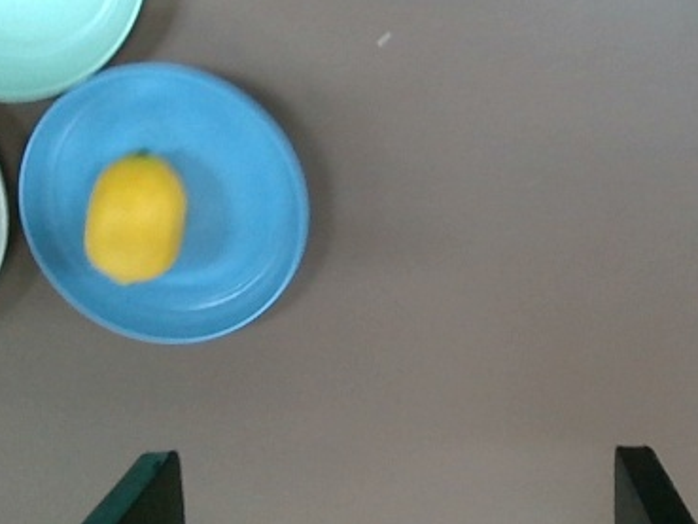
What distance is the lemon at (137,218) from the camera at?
It's roughly 18.3in from the lens.
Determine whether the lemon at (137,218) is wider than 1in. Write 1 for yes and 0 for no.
1
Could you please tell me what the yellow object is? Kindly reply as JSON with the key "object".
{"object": "lemon"}
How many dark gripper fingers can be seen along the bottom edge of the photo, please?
Two dark gripper fingers can be seen.
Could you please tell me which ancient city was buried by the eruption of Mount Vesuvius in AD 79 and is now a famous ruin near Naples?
Pompeii
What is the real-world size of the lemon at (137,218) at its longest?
3.5in or so.
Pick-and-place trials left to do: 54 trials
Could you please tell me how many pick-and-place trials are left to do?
There are 54 trials left to do.
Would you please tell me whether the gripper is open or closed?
The gripper is open.
